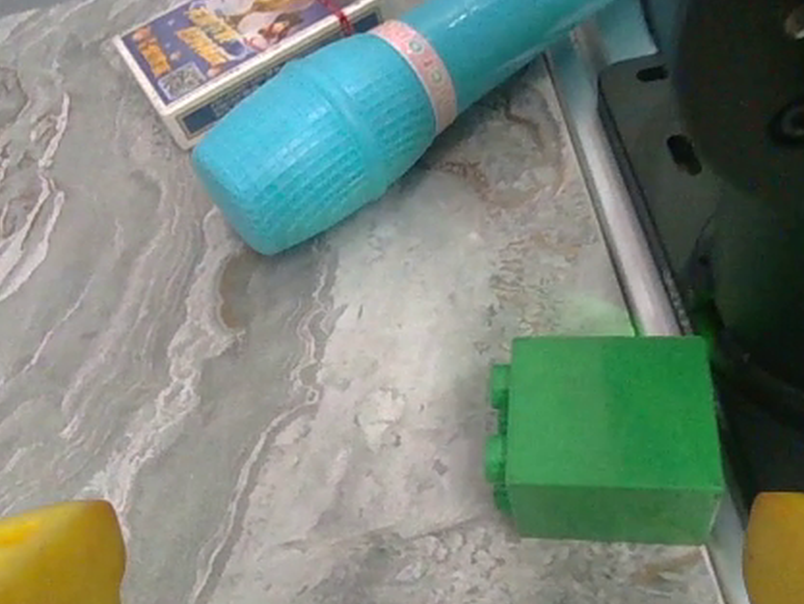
<question>A vertical line sweeps across the photo from left to right. Which does it reach last, the green lego at (604, 452) or the cyan tube?
Options: the cyan tube | the green lego</question>
<answer>the green lego</answer>
<question>If the cyan tube and the green lego at (604, 452) exchange spots in this image, where does the green lego at (604, 452) sit relative to the cyan tube, right or left?
Options: right | left</question>
<answer>left</answer>
